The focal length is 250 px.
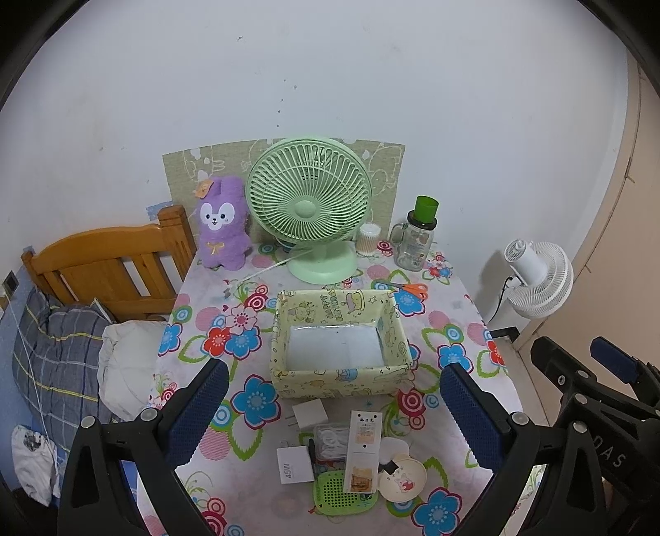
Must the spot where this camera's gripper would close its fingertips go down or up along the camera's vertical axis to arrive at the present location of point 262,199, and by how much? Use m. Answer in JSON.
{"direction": "up", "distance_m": 0.182}

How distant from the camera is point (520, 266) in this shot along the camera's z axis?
2.117 ft

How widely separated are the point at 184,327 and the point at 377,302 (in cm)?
39.7

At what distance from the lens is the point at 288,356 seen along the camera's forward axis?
43.2cm

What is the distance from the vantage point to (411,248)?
0.582 meters

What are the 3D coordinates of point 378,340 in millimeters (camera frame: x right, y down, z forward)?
(86, 98, 464)

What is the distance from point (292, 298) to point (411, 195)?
0.445m

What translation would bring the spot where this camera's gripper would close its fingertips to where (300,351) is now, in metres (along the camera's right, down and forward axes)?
(-0.058, 0.078, 0.312)

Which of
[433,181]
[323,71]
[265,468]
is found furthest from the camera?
[433,181]

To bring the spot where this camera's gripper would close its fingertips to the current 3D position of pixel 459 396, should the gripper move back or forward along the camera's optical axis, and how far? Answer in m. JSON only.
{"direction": "back", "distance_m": 0.041}

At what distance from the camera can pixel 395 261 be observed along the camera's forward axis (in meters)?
0.641

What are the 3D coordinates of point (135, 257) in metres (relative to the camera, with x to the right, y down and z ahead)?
(-0.611, -0.094, 0.606)

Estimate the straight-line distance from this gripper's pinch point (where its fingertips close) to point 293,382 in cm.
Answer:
22.2

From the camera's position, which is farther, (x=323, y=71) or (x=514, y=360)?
(x=514, y=360)

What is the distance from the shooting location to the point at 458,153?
552 mm

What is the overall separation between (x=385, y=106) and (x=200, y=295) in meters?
0.609

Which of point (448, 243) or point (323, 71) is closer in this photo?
point (323, 71)

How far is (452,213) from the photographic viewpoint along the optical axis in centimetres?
68.9

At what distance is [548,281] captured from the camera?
61.3 centimetres

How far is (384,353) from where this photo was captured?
430mm

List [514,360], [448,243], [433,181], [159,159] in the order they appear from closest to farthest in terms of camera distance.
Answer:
[159,159] < [433,181] < [448,243] < [514,360]

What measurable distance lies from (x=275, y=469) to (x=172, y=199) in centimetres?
65.5

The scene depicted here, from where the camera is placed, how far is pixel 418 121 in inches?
19.19

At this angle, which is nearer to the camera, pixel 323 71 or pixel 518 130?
pixel 323 71

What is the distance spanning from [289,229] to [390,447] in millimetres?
396

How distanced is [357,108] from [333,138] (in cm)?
9.1

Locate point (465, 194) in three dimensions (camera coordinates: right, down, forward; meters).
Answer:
(0.391, -0.279, 0.643)
